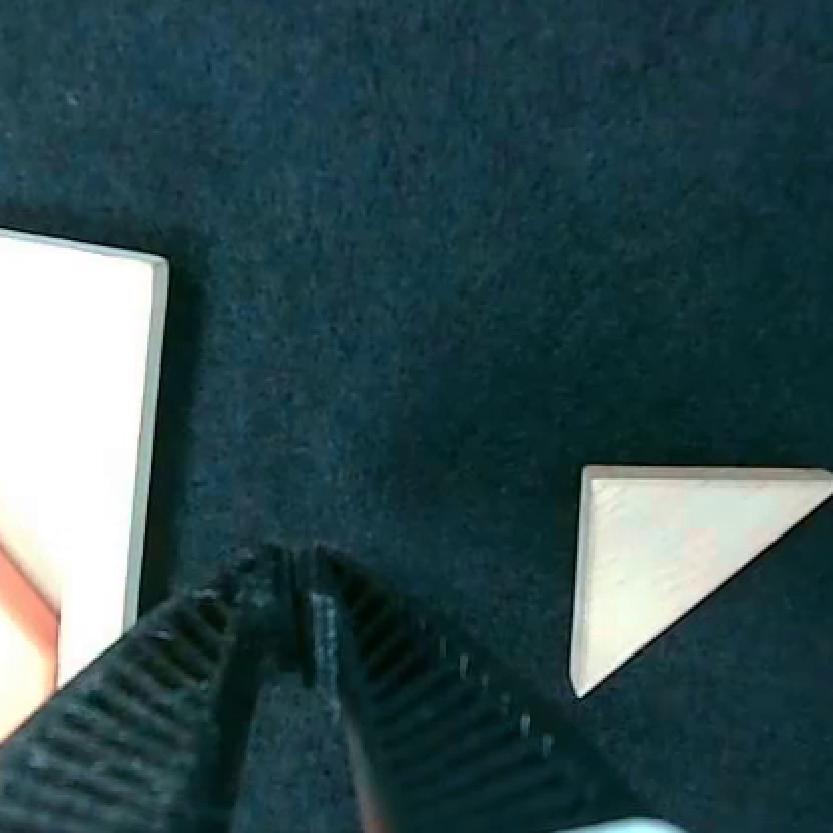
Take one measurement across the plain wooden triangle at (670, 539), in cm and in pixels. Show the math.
True size ≈ 2.3 cm
Edges: (612, 466), (713, 592)
Size in pixels = √((713 − 612)² + (592 − 466)²) = 161 px
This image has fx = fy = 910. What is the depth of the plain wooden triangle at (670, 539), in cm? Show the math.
Depth = focal length × true size ÷ size in pixels = 910 × 2.3 ÷ 161 = 13.0 cm
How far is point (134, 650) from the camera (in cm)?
10.6
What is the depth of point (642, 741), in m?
0.151
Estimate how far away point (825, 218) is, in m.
0.127
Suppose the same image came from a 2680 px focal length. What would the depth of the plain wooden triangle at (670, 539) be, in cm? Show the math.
Depth = focal length × true size ÷ size in pixels = 2680 × 2.3 ÷ 161 = 38.3 cm
